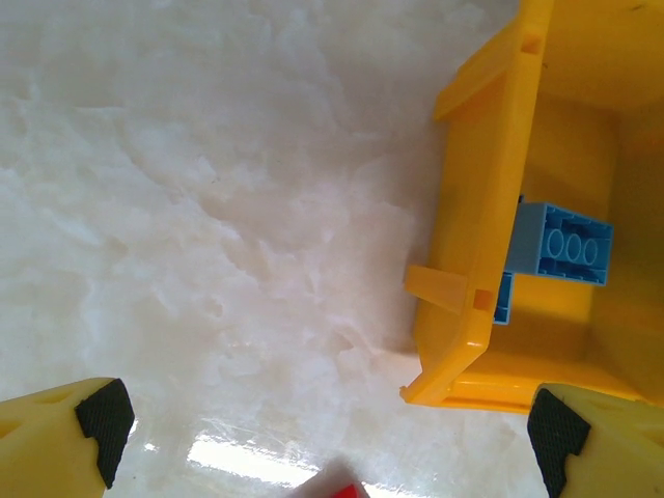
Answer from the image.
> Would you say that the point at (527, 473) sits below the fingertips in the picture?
Yes.
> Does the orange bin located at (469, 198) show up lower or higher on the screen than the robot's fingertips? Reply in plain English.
In the picture, the orange bin located at (469, 198) appears higher than the robot's fingertips.
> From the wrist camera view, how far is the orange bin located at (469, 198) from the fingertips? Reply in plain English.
From the end effector fingertips to the orange bin located at (469, 198) it is 4.5 inches.
